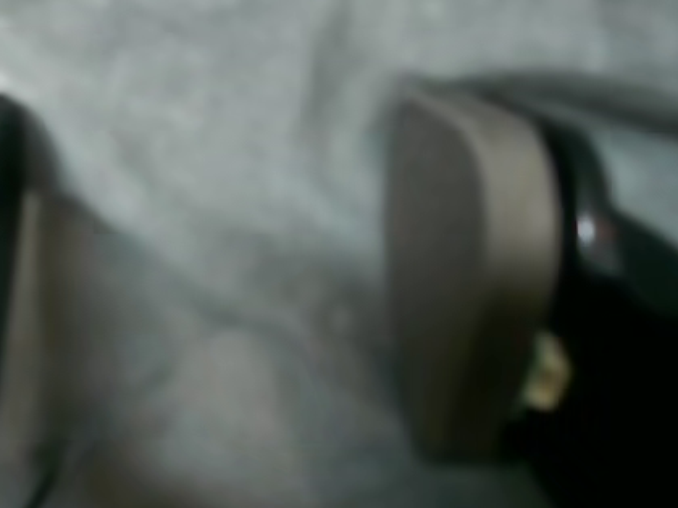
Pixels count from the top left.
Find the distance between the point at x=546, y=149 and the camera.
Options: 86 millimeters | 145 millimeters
86 millimeters

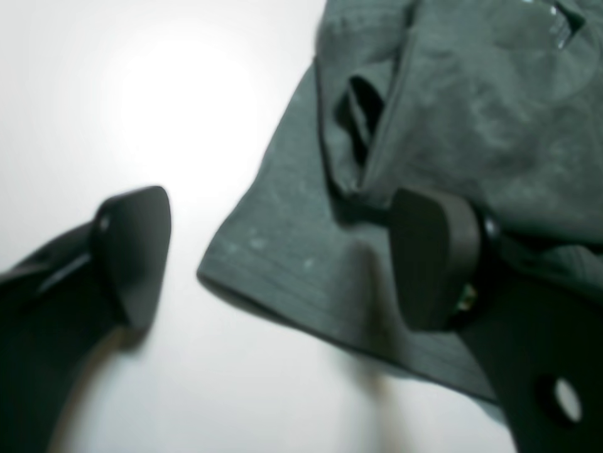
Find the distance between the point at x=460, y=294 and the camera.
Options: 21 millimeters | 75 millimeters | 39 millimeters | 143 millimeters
75 millimeters

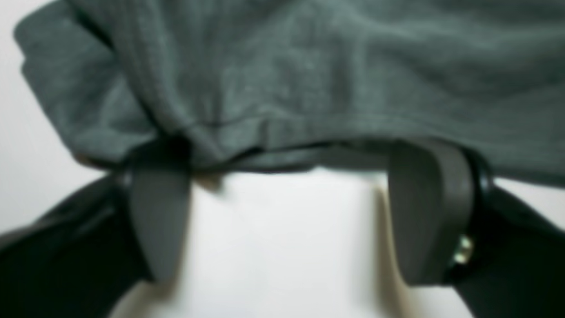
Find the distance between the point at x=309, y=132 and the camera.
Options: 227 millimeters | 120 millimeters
120 millimeters

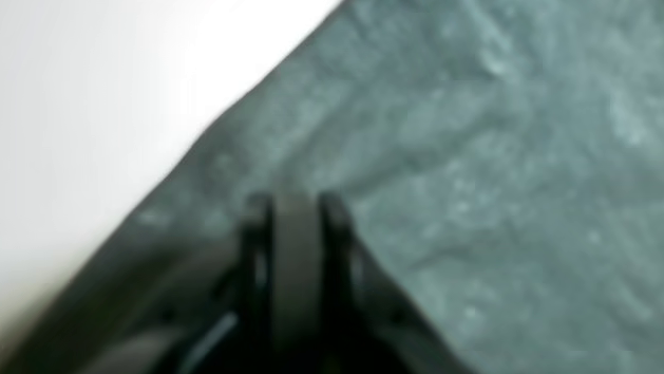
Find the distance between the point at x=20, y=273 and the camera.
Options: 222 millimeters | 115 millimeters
115 millimeters

